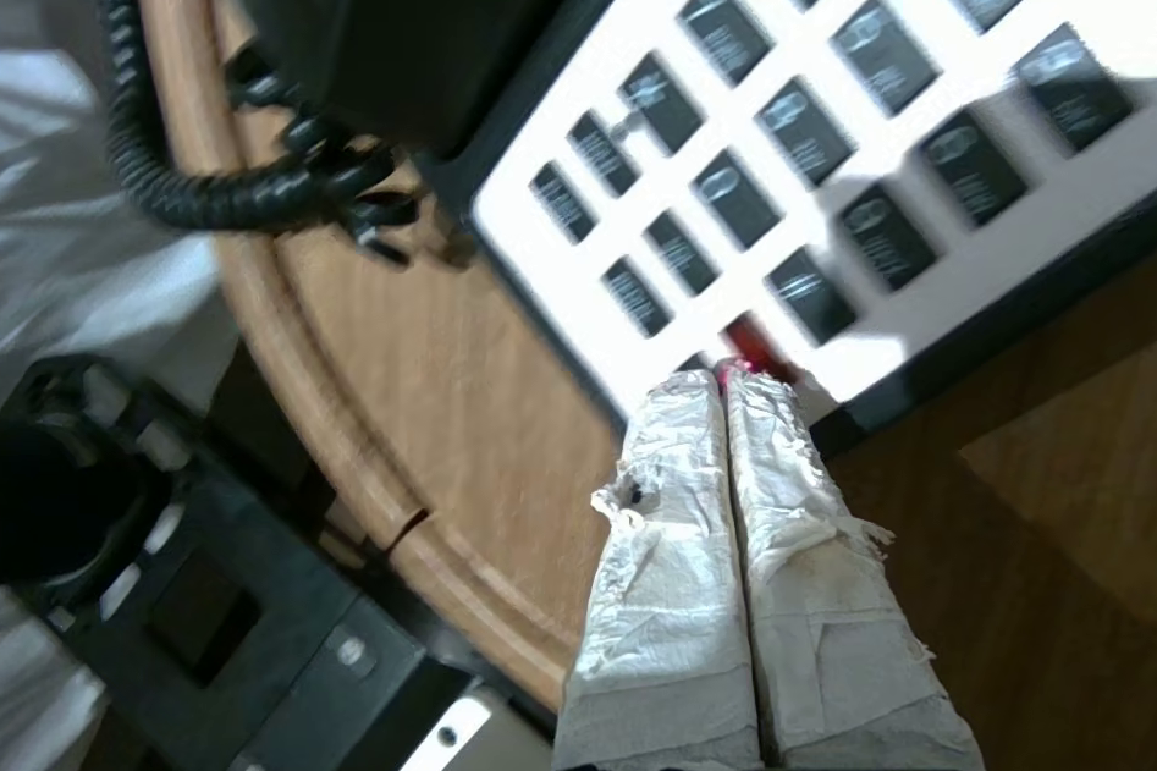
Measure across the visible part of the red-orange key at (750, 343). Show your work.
Real size ≈ 1.4 cm
Opposite edges: (732, 322), (784, 382)
Apparent size = √((784 − 732)² + (382 − 322)²) = 79 px
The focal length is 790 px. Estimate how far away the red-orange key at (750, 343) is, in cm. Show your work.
Distance = focal length × real size ÷ apparent size = 790 × 1.4 ÷ 79 = 14.0 cm
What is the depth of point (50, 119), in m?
0.356
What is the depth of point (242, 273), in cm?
22.0
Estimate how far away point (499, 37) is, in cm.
13.1
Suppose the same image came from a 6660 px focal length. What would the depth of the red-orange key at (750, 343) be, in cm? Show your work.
Distance = focal length × real size ÷ apparent size = 6660 × 1.4 ÷ 79 = 118.0 cm
